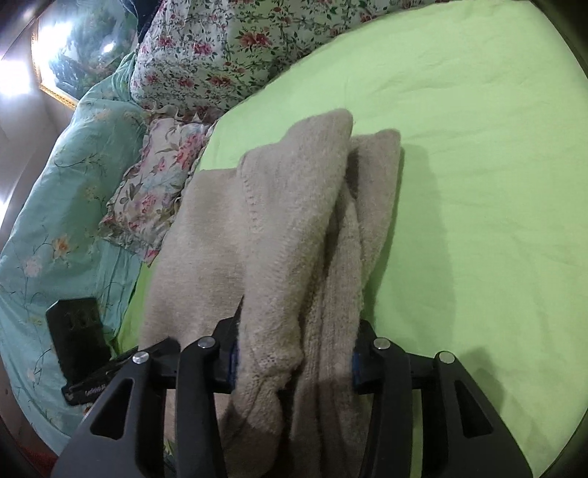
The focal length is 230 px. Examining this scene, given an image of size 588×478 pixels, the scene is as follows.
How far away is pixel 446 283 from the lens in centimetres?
9.4

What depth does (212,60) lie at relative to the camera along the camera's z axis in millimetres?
317

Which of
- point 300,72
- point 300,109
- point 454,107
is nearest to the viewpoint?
point 454,107

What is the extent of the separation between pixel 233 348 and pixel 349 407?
5.3cm

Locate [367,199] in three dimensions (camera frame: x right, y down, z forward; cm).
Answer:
(4.2, -2.4, 11.9)

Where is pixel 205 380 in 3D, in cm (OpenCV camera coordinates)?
(-2.8, 4.4, 6.0)

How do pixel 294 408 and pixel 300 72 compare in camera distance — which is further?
pixel 300 72

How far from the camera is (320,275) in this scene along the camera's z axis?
0.308 feet

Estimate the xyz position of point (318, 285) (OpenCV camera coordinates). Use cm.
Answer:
(1.1, 1.8, 9.2)

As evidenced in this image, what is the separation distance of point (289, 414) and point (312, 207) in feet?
0.293

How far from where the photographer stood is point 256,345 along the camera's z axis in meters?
0.075

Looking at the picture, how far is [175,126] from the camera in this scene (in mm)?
494

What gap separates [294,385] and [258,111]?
38.7cm

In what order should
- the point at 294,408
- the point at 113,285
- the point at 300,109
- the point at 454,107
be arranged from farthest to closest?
the point at 113,285 → the point at 300,109 → the point at 454,107 → the point at 294,408

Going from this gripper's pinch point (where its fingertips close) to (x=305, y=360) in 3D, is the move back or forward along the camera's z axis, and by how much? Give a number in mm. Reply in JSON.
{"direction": "back", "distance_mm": 49}

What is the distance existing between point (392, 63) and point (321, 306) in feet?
0.803

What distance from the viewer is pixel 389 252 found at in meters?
0.124

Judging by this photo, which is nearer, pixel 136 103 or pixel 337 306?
pixel 337 306

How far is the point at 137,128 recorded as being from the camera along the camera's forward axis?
502 millimetres

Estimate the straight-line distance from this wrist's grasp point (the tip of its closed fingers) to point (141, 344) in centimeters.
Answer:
13.9

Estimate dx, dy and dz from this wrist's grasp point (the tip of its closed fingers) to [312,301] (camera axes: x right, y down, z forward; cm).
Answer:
(0.7, -1.3, -4.0)

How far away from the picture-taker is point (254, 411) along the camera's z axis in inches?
2.55

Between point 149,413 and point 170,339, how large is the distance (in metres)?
0.118

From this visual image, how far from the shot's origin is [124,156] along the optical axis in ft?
1.606

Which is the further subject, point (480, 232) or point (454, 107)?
point (454, 107)

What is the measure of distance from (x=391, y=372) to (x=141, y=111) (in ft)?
2.597

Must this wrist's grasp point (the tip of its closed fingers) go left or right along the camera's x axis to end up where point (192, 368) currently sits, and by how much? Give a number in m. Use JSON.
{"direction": "left", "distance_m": 0.034}
